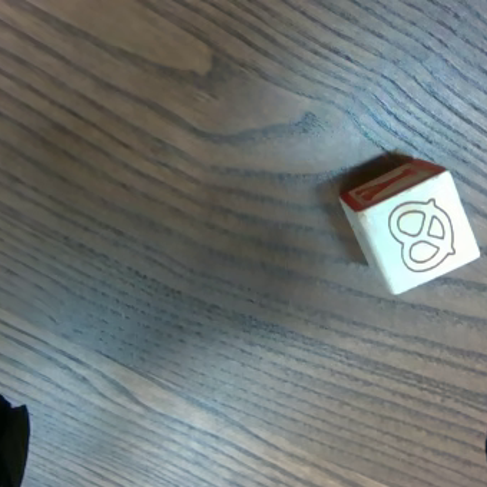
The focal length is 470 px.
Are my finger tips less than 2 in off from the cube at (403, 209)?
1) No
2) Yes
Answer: 1)
